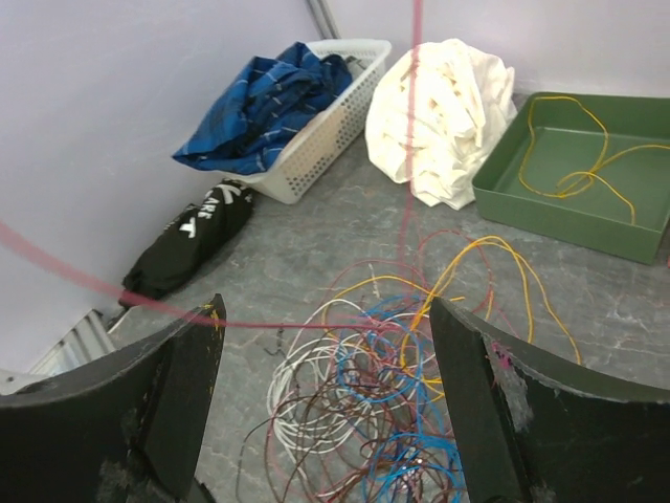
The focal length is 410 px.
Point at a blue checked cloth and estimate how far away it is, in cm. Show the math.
Pixel: (275, 96)
Endpoints: (232, 84), (290, 139)
Apparent span = √((290 − 232)² + (139 − 84)²) = 80 px
Physical span ≈ 11.5 cm
Distance = focal length × physical span ÷ apparent span = 410 × 11.5 ÷ 80 = 58.9 cm
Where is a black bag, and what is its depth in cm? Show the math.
Pixel: (196, 235)
Endpoints: (135, 292), (245, 187)
Apparent span = √((245 − 135)² + (292 − 187)²) = 152 px
Physical span ≈ 25.9 cm
Distance = focal length × physical span ÷ apparent span = 410 × 25.9 ÷ 152 = 69.9 cm
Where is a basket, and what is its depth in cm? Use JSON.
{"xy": [331, 131], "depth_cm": 66.3}
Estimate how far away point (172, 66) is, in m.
0.700
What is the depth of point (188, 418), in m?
0.111
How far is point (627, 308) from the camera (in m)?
0.396
